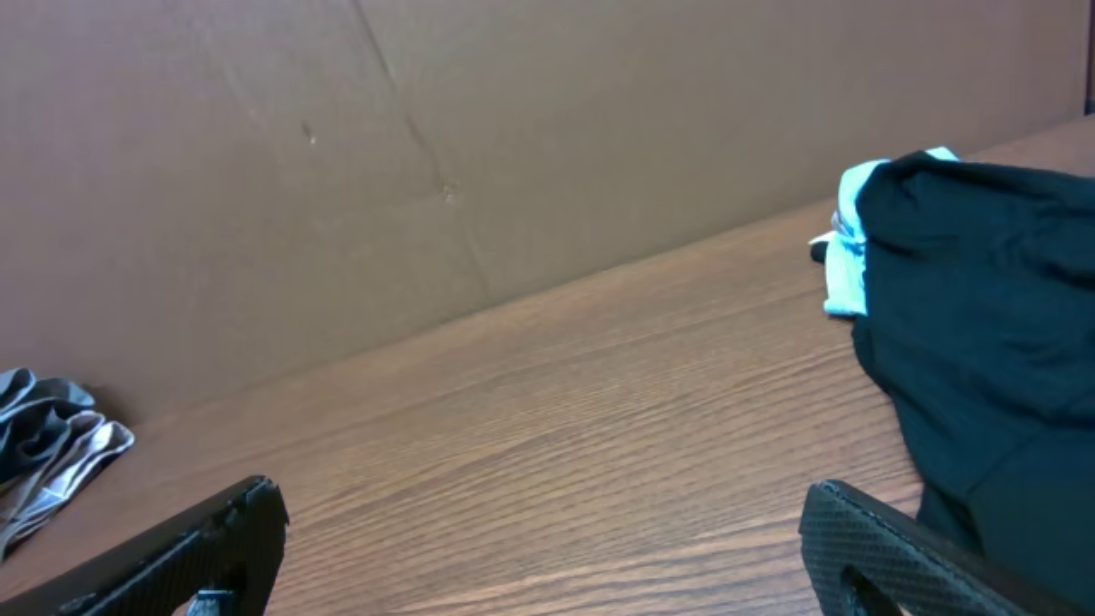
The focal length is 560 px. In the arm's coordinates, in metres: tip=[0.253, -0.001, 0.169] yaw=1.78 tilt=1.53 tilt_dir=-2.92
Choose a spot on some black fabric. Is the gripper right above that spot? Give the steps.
Black fabric: at (976, 331)
Where the gripper would land: below the picture
Offset right in the picture ≈ 0.203 m
Offset up in the picture ≈ 0.204 m
Picture right, in the arm's axes = (cos(yaw), sin(yaw)) = (cos(1.78), sin(1.78)) = (-0.208, 0.978)
Picture up, in the arm's axes = (-sin(yaw), cos(yaw)) = (-0.978, -0.208)
Move = offset right × picture right + offset up × picture up = 0.203 × (-0.208, 0.978) + 0.204 × (-0.978, -0.208) = (-0.242, 0.156) m
New position = tip + move = (0.253, -0.001) + (-0.242, 0.156) = (0.011, 0.155) m
Length of the move = √((-0.242)² + 0.156²) = 0.288 m
Lined up (within 0.02 m)? 0.288 ≥ 0.02, so no
